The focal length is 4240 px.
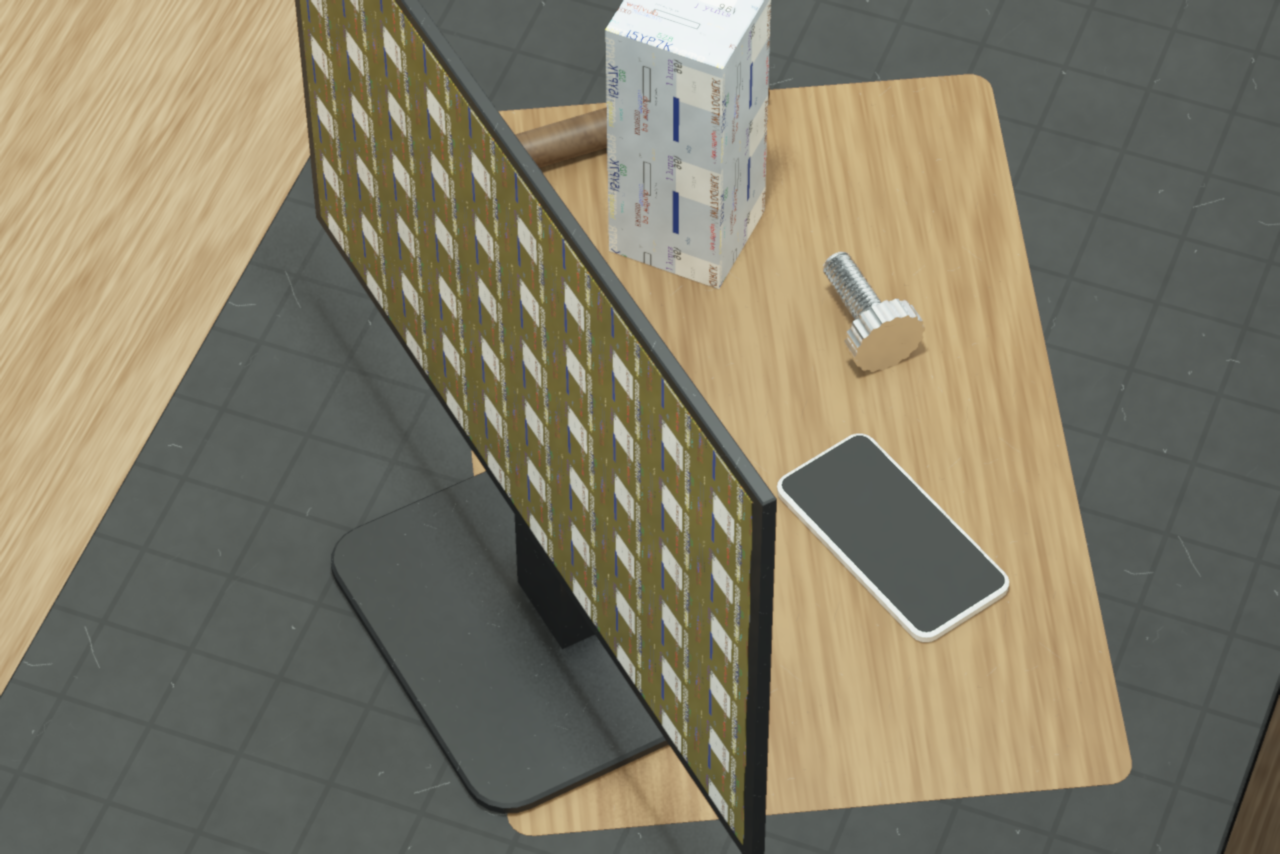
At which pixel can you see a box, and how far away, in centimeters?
(687, 131), 251.8 centimeters

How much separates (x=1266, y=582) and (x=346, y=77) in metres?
0.617

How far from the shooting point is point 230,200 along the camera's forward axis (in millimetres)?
3571

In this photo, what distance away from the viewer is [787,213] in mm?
2658

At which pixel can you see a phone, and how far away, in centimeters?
(893, 537), 249.3 centimeters

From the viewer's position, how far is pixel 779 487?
2.517 m

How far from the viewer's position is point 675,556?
2140mm

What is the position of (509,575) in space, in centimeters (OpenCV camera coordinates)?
(-7.6, 8.7, 247.5)

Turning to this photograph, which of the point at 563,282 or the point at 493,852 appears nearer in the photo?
the point at 563,282

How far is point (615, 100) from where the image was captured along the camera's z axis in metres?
2.526

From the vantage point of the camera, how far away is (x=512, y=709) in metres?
2.417

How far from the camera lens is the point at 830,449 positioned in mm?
2533

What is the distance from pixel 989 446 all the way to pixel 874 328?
99 millimetres

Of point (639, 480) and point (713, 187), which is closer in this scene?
point (639, 480)

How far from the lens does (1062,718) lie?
7.951 feet

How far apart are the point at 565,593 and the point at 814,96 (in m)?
0.467

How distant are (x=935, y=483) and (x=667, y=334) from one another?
196 millimetres

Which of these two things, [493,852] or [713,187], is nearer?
[493,852]

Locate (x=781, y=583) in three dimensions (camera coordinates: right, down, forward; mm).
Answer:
(83, 92, 2483)
